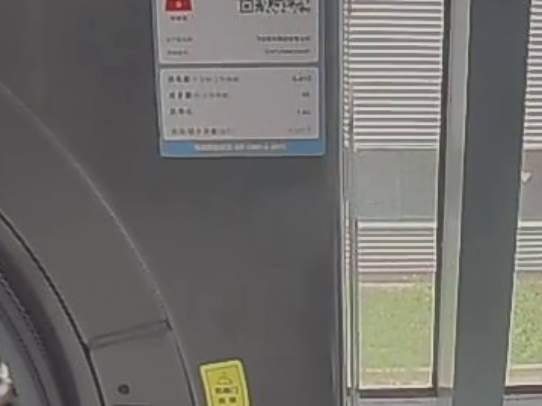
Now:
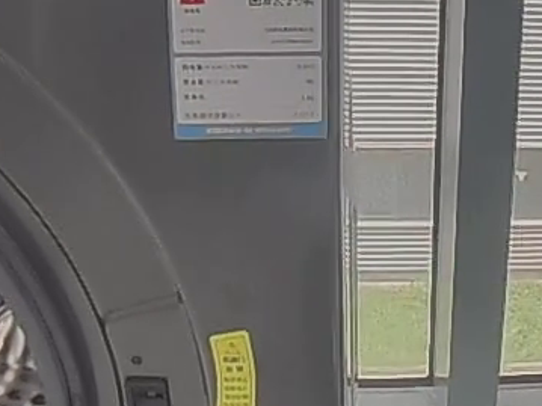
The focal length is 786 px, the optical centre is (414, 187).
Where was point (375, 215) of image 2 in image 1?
[376, 216]
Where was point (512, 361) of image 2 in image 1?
[517, 368]
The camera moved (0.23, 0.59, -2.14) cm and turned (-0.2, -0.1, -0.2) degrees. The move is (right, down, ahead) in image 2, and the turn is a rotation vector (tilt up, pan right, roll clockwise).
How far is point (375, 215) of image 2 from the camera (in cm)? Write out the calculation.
In image 1: (376, 216)
Lens distortion: small
Corrected for the turn = (376, 216) rotated by (0.2, 0.1, 0.2) degrees = (377, 213)
Parallax in x = 377 - 375 = 2 px, too small to triangulate
Depth ≈ 103.9 cm
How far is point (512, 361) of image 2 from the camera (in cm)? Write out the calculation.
In image 1: (517, 368)
Lens distortion: small
Corrected for the turn = (517, 368) rotated by (0.2, 0.1, 0.2) degrees = (518, 366)
Parallax in x = 518 - 512 = 6 px, too small to triangulate
Depth ≈ 114.1 cm
